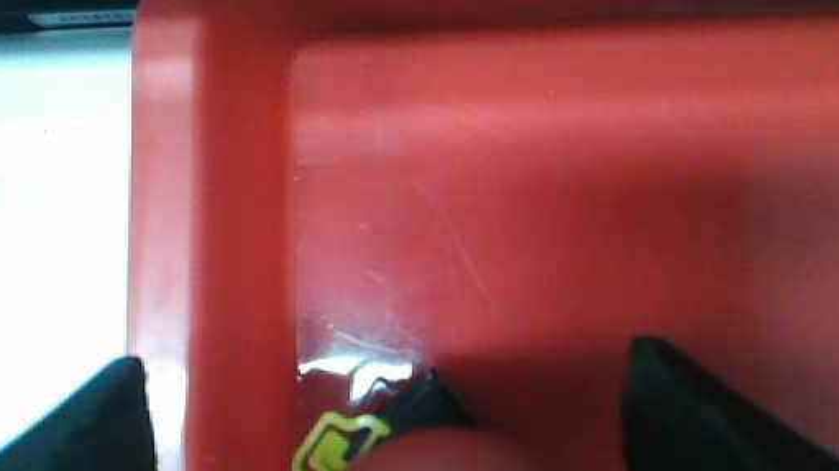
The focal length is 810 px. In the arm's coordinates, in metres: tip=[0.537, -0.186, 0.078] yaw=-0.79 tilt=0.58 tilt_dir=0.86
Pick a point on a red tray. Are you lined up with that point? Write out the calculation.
Red tray: at (493, 171)
Where the gripper would land: (401, 410)
Error right in the image ≈ 0.019 m
Error up in the image ≈ 0.046 m
Image right, in the arm's axes = (cos(yaw), sin(yaw)) = (cos(-0.79), sin(-0.79)) = (0.704, -0.710)
Image up, in the arm's axes = (-sin(yaw), cos(yaw)) = (0.710, 0.704)
Move = error right × image right + error up × image up = 0.019 × (0.704, -0.710) + 0.046 × (0.710, 0.704) = (0.046, 0.019) m
New position = tip + move = (0.537, -0.186) + (0.046, 0.019) = (0.583, -0.167) m
Length of the move = √(0.046² + 0.019²) = 0.050 m
Lined up (within 0.02 m)? 0.050 ≥ 0.02, so no
